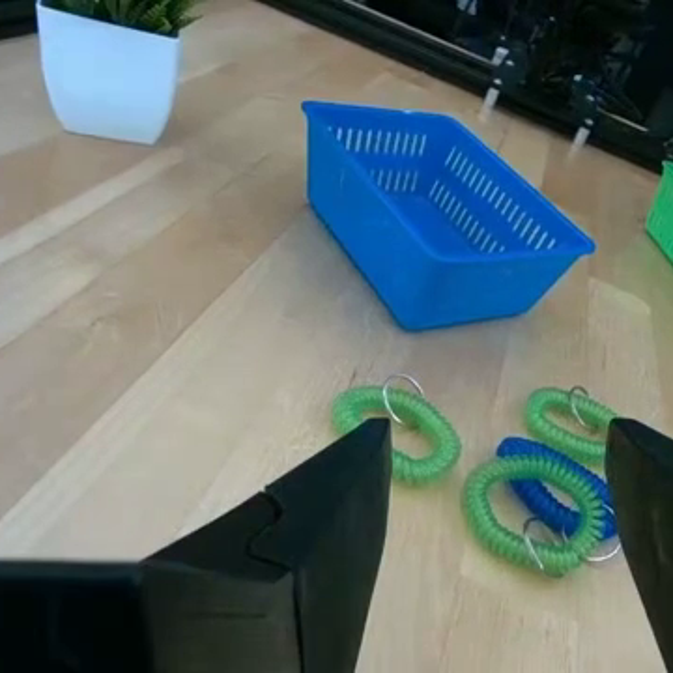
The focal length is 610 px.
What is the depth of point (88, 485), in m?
0.206
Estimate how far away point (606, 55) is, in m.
0.653
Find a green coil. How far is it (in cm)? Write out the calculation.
Position in the image: (561, 558)
Opposite edges: (464, 486), (601, 537)
Size in the image = √((601 − 464)² + (537 − 486)²) = 146 px
Actual size ≈ 6.1 cm
Distance from the camera = focal length × actual size ÷ size in the image = 610 × 6.1 ÷ 146 = 25.5 cm
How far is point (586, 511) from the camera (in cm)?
26.0
